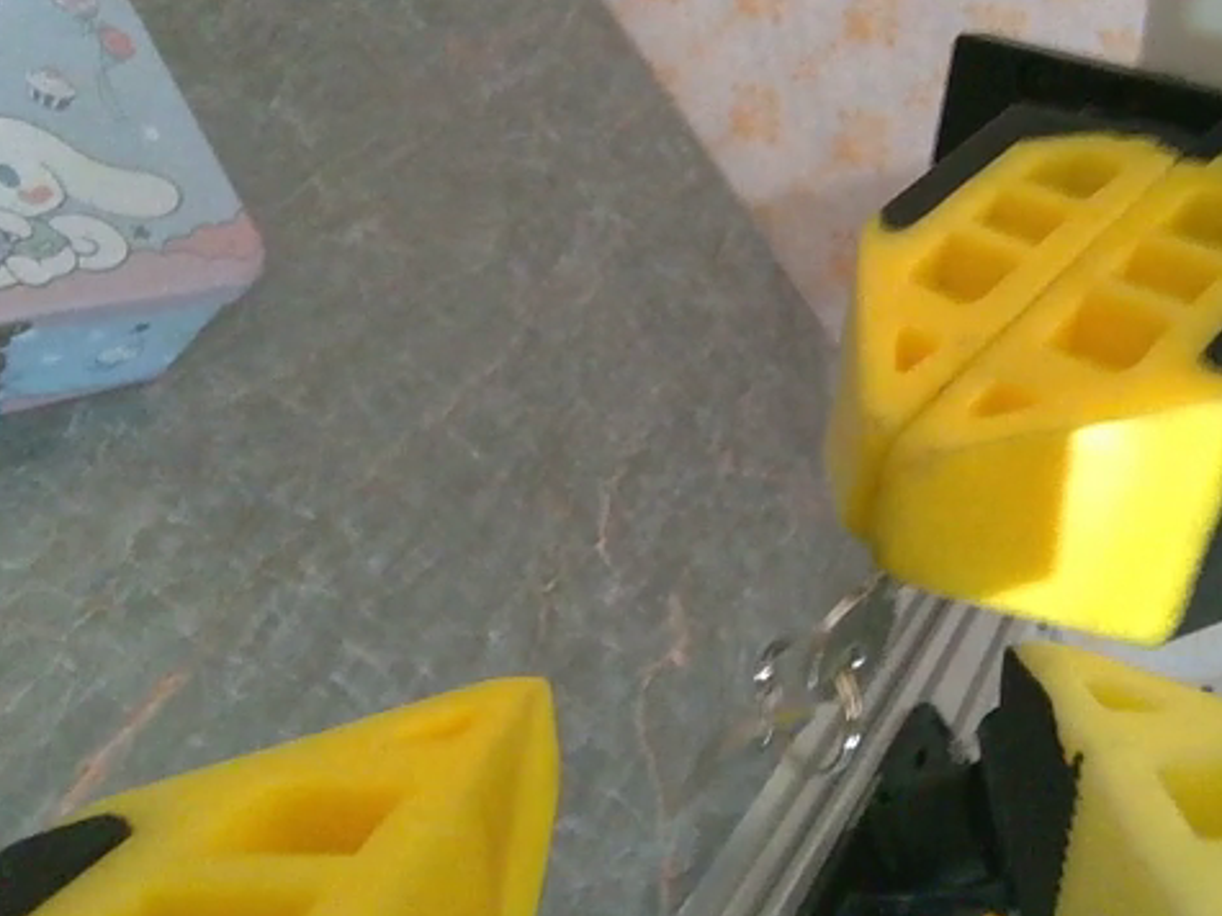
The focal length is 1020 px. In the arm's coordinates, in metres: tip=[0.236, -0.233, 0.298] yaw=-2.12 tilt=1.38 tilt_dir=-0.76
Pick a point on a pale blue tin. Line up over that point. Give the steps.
Pale blue tin: at (68, 219)
Spot straight below the gripper: below the picture
Offset right in the picture ≈ -0.084 m
Offset up in the picture ≈ 0.195 m
Picture right, in the arm's axes = (cos(yaw), sin(yaw)) = (cos(-2.12), sin(-2.12)) = (-0.522, -0.853)
Picture up, in the arm's axes = (-sin(yaw), cos(yaw)) = (0.853, -0.522)
Move = offset right × picture right + offset up × picture up = -0.084 × (-0.522, -0.853) + 0.195 × (0.853, -0.522) = (0.210, -0.030) m
New position = tip + move = (0.236, -0.233) + (0.210, -0.030) = (0.446, -0.263) m
Distance to move = √(0.210² + (-0.030)²) = 0.212 m
Already lined up (within 0.02 m)? 0.212 ≥ 0.02, so no
